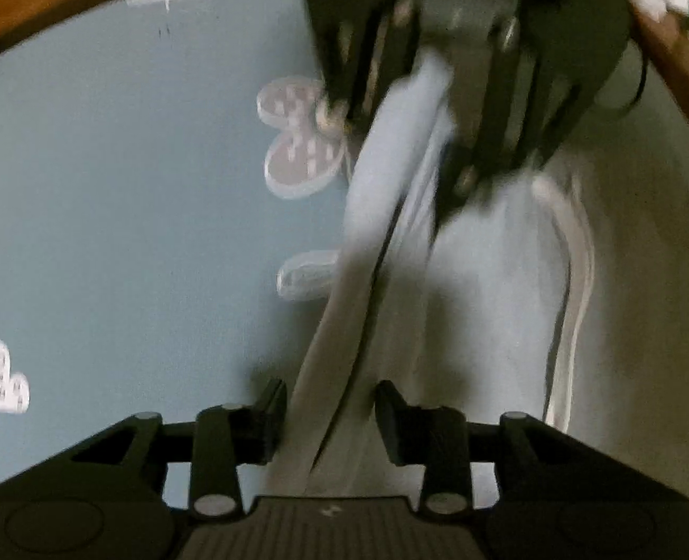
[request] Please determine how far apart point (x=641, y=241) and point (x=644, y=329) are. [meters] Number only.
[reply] 0.069
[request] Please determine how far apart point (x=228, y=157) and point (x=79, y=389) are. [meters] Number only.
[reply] 0.183
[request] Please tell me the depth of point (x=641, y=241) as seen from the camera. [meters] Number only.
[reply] 0.230
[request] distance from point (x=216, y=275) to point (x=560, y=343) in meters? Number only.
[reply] 0.208
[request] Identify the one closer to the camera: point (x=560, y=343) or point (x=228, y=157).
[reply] point (x=560, y=343)
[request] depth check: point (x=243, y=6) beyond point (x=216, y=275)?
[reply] yes
